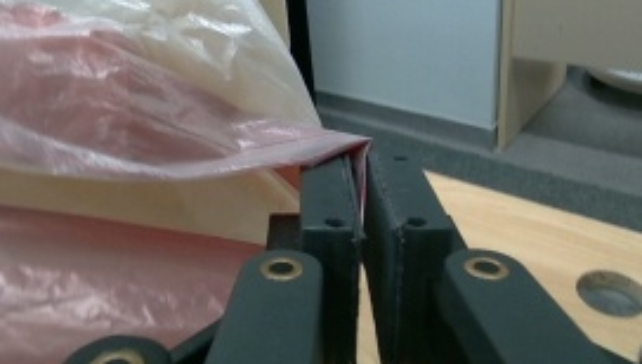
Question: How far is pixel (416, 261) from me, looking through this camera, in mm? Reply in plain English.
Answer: Seen from the camera, pixel (416, 261) lies at a depth of 78 millimeters.

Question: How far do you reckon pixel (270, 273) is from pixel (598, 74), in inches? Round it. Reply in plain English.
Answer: The distance of pixel (270, 273) from pixel (598, 74) is about 82 inches.

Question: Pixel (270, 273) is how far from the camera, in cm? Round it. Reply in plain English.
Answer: Looking through the camera, pixel (270, 273) is about 7 centimeters away.

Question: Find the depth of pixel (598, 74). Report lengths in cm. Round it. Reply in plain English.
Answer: Measured from the camera, pixel (598, 74) is 185 centimeters away.

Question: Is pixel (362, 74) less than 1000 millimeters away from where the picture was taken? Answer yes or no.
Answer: no

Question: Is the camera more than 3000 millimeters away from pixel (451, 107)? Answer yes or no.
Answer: no

